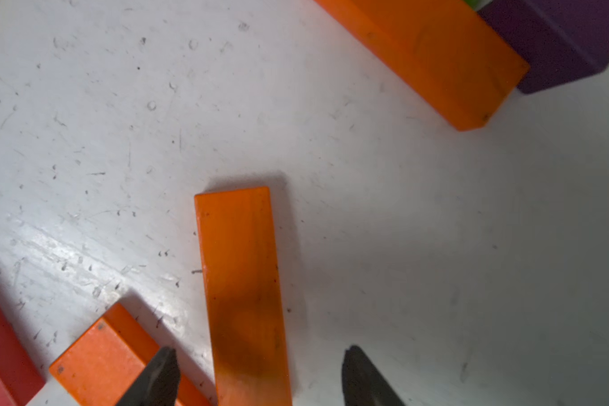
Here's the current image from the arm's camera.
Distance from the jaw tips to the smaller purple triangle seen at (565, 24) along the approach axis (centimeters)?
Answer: Around 5.3 centimeters forward.
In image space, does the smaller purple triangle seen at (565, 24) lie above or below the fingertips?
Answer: The smaller purple triangle seen at (565, 24) appears above the fingertips in the picture.
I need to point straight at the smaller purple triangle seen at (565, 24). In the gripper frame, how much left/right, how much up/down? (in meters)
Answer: Go 0.102 meters to the right and 0.090 meters up.
